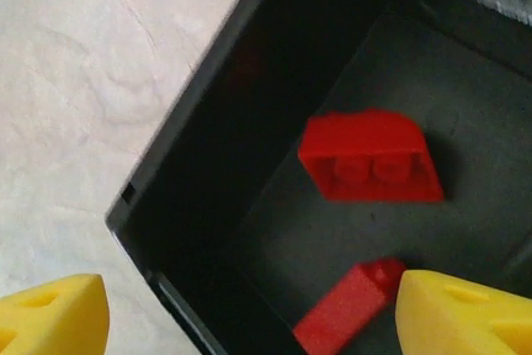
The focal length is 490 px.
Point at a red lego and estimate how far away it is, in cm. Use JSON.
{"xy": [367, 155], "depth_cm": 17.3}
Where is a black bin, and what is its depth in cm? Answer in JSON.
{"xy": [360, 14], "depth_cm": 20.4}
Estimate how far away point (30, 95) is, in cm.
38.1
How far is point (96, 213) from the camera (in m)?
0.316
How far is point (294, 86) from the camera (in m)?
0.203
